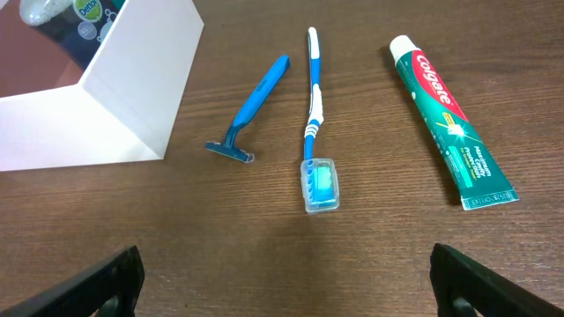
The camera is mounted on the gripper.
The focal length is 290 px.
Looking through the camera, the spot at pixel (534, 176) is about 17.4cm away.
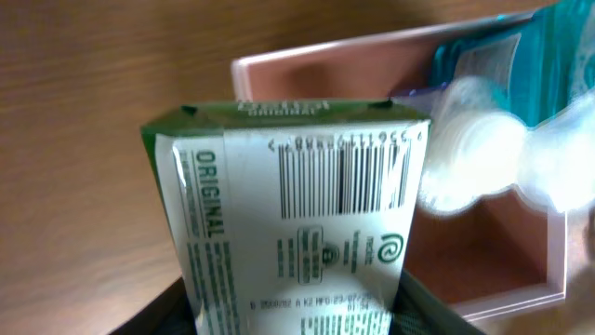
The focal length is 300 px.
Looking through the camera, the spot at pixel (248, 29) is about 24.8cm away.
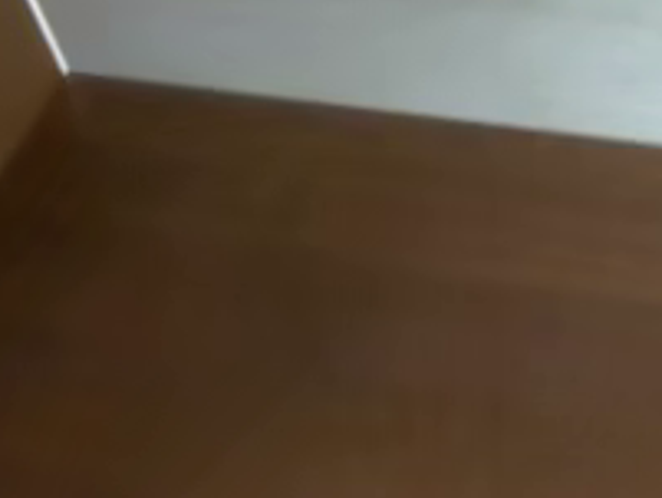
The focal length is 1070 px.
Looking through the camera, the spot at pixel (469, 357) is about 71.6cm away.
